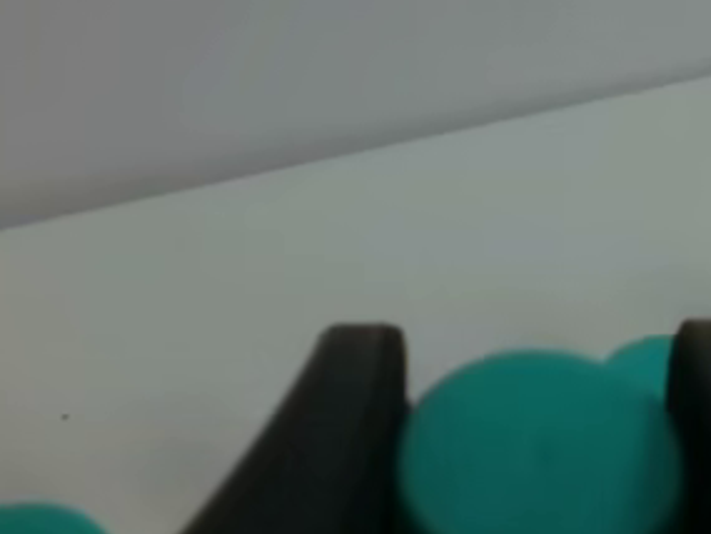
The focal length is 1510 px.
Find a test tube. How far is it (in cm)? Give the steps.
Position in the image: (537, 497)
Opposite edges: (400, 501), (679, 501)
Size in pixels = 679 − 400 = 279 px
True size ≈ 1.9 cm
Distance from the camera = focal length × true size ÷ size in pixels = 1510 × 1.9 ÷ 279 = 10.3 cm
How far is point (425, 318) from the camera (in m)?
0.347
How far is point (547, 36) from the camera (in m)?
0.414
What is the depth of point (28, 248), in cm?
35.8
